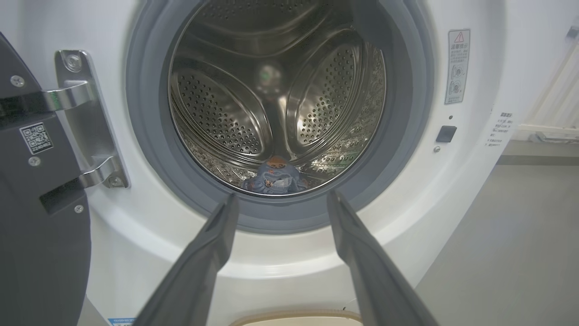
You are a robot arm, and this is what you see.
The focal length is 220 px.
**I'd like to know the distance between the surface at <138, 275> and the surface at <378, 35>. [cm]**
41.9 centimetres

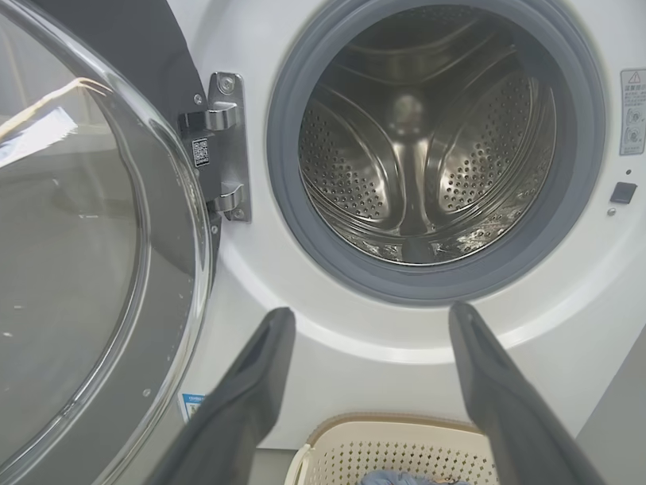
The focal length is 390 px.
**I'd like to know the distance between the surface at <617, 259> and the surface at <633, 454>. [cm]**
43.1 centimetres

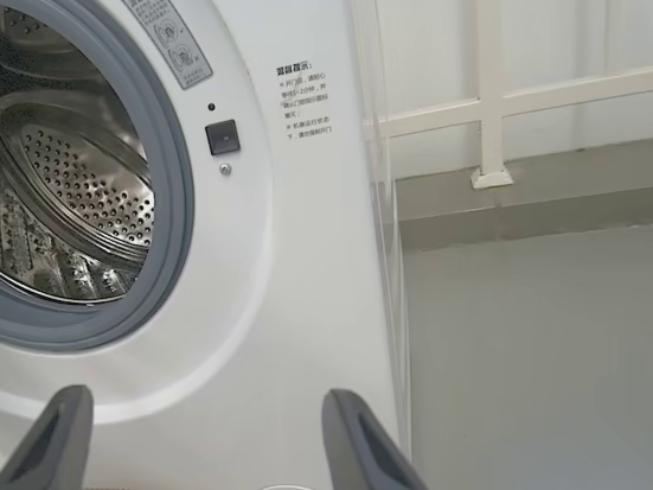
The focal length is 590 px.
**I'd like to know the distance between the surface at <75, 18> and the surface at <165, 297>. [cm]**
22.1 centimetres

